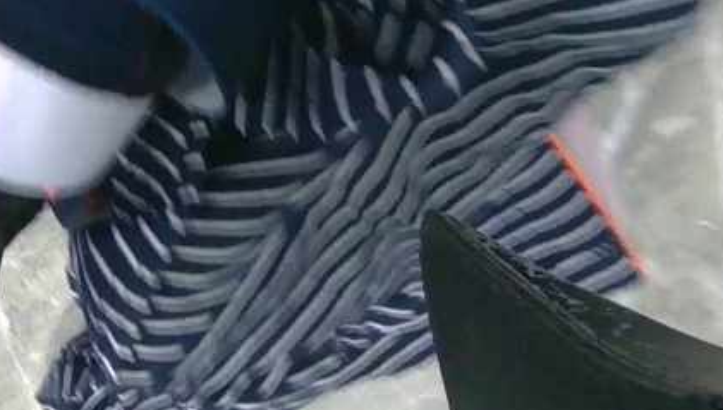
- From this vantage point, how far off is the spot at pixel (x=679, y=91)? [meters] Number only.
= 0.204
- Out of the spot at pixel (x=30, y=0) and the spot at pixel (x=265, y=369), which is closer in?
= spot at pixel (x=30, y=0)
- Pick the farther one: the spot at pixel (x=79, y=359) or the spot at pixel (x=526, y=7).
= spot at pixel (x=79, y=359)
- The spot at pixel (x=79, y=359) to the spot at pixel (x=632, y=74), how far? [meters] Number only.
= 0.173
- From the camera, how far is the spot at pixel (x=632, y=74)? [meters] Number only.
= 0.203
